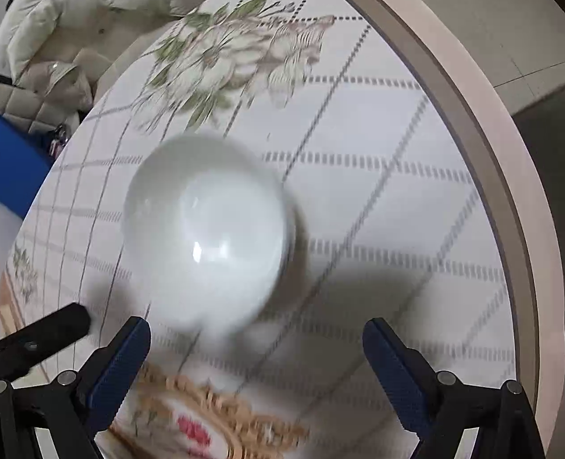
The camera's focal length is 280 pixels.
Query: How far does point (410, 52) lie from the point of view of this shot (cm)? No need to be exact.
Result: 14 centimeters
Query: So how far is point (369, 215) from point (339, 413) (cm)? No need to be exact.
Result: 15 centimeters
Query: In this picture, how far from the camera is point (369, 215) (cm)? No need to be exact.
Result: 16 centimeters
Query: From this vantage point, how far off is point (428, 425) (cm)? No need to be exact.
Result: 5 centimeters
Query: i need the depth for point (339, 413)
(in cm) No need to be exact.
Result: 18 centimeters
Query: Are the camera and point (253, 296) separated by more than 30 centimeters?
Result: No
